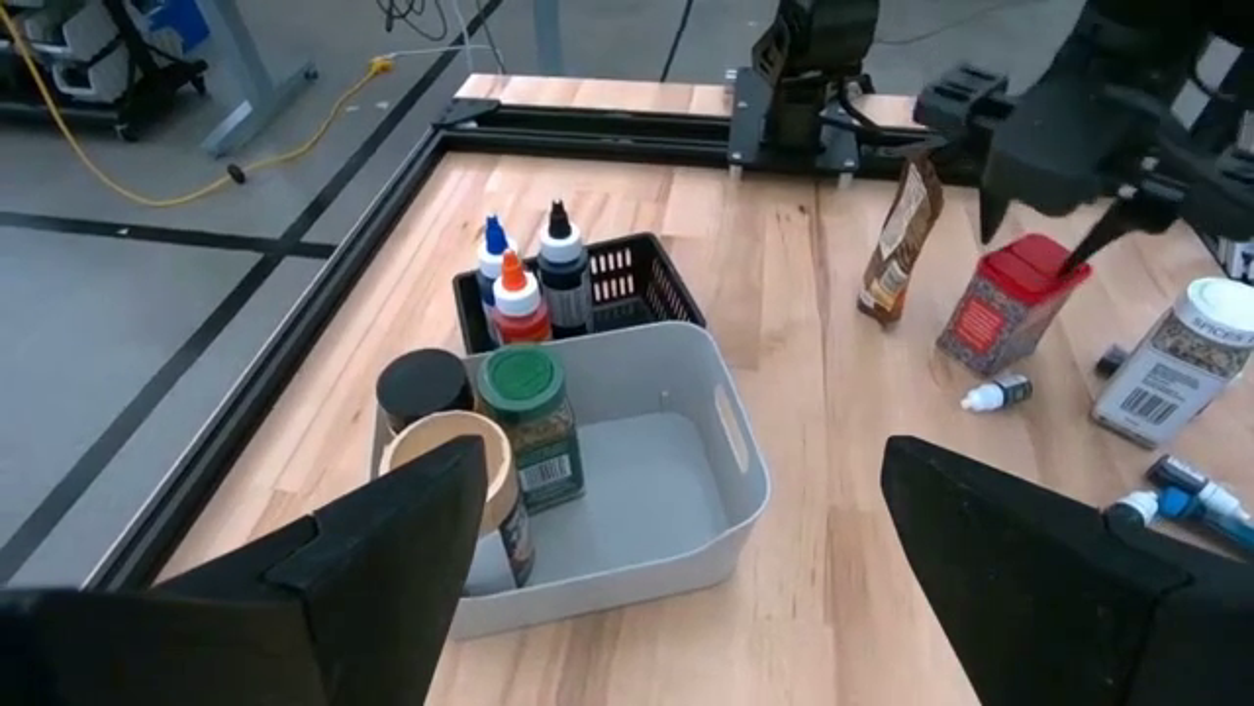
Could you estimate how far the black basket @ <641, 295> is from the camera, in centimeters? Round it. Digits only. 51
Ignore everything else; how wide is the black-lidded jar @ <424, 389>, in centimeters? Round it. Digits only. 4
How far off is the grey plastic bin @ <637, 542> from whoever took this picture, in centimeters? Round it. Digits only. 37
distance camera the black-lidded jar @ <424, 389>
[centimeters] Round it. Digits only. 30
